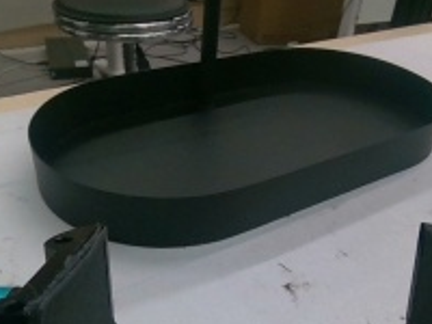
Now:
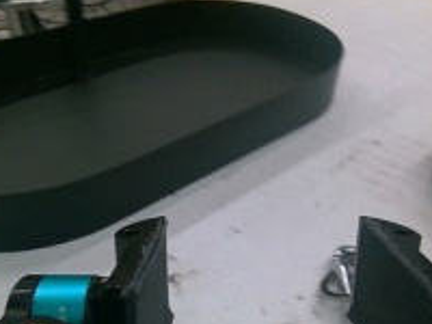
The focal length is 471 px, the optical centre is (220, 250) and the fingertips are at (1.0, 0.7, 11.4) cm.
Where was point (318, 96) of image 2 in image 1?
[421, 144]
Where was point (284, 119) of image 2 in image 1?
[387, 162]
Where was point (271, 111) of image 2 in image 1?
[376, 153]
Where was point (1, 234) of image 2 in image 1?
[144, 231]
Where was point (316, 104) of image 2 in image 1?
[418, 151]
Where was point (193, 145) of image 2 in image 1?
[310, 176]
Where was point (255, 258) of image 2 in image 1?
[362, 279]
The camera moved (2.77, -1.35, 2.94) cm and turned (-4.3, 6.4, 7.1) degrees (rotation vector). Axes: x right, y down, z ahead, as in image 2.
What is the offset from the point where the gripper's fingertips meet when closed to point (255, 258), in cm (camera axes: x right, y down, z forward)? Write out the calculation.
Match in image 1: (362, 279)
Lens distortion: small
Without the rotation = (362, 279) rotated by (4.3, -6.4, -7.1) degrees = (307, 229)
Shift in x = 307 - 255 = 52 px
Pixels from centre = 307 - 220 = 87 px
Depth = (focal length × move right - pixels from centre × move ahead) / shift = (471 × 2.77 - 87 × 2.94) / 52 = (1304.67 - 255.78) / 52 = 1048.89 / 52 = 20.2 cm
Right of the camera = (x - centre x) × depth / focal length = (255 - 220) × 20.2 / 471 = 1.5 cm
Down from the camera = (y - centre y) × depth / focal length = (258 - 250) × 20.2 / 471 = 0.3 cm
From the fingertips = (right, down, depth) - fingertips = (1.5, 0.3, 20.2) - (1.0, 0.7, 11.4) = (0.5, -0.4, 8.8) cm
Between the fingers? no
